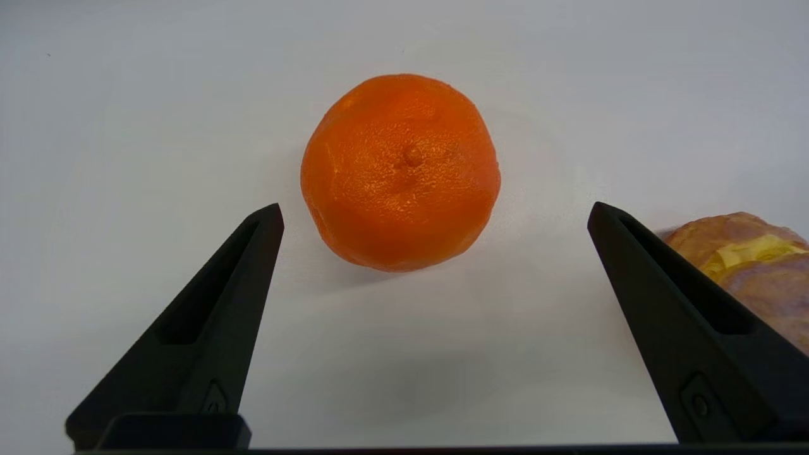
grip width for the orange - 0.069m
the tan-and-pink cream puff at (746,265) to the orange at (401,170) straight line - 0.138m
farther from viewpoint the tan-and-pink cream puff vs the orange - the tan-and-pink cream puff
